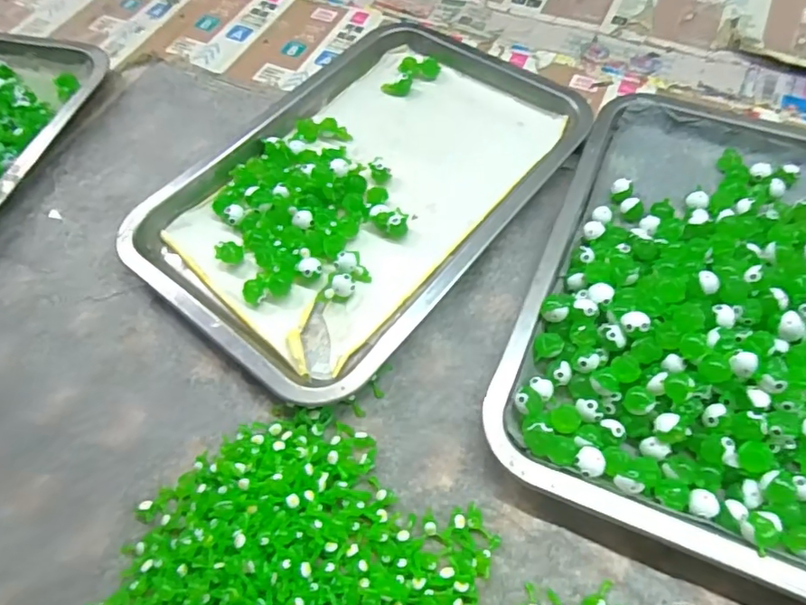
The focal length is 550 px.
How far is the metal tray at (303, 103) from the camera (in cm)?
40.8
